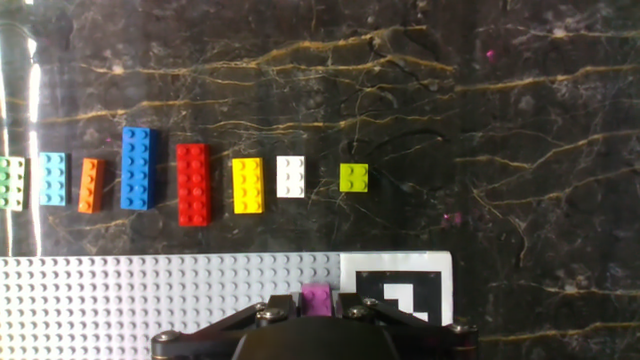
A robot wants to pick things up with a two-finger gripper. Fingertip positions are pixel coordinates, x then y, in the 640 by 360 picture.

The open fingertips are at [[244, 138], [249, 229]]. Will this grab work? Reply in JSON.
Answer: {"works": true}

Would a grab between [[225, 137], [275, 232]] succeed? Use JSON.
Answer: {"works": true}

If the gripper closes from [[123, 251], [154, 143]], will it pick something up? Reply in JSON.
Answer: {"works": false, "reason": "misses"}

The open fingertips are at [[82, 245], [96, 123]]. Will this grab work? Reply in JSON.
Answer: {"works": true}

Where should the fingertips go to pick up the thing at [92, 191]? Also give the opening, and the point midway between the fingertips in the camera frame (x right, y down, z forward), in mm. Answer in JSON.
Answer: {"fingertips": [[88, 240], [101, 130]], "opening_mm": 67, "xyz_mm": [-137, 6, 273]}

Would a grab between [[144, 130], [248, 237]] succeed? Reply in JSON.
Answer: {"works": false, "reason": "blocked"}

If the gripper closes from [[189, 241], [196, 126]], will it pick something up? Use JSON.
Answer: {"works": true}

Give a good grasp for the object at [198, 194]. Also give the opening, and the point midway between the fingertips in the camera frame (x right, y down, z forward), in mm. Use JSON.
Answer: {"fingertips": [[194, 253], [195, 114]], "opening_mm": 83, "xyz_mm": [-76, 5, 269]}

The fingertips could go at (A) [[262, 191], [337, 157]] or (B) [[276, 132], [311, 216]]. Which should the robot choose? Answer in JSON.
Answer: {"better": "B", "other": "blocked"}

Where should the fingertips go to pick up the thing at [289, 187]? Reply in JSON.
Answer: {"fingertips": [[287, 139], [298, 211]]}

